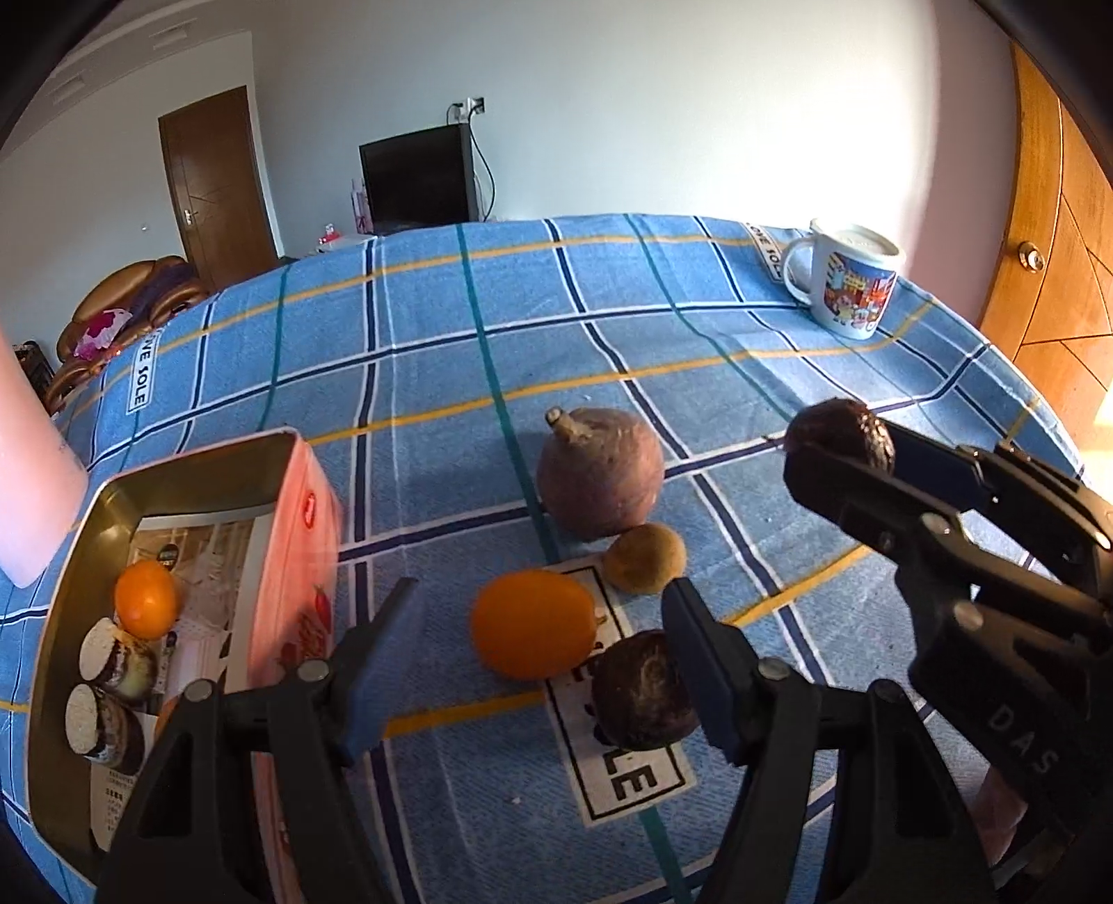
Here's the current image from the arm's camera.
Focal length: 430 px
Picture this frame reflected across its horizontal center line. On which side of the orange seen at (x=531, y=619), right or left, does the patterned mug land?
right
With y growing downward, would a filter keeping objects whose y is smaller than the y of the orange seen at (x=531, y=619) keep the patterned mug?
yes
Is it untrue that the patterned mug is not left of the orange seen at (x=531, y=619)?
no
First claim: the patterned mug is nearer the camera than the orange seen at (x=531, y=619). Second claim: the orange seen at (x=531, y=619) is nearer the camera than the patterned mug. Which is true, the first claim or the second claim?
the second claim
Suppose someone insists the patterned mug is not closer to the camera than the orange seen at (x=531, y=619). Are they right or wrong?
right
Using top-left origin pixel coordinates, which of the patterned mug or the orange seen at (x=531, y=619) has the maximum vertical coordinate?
the orange
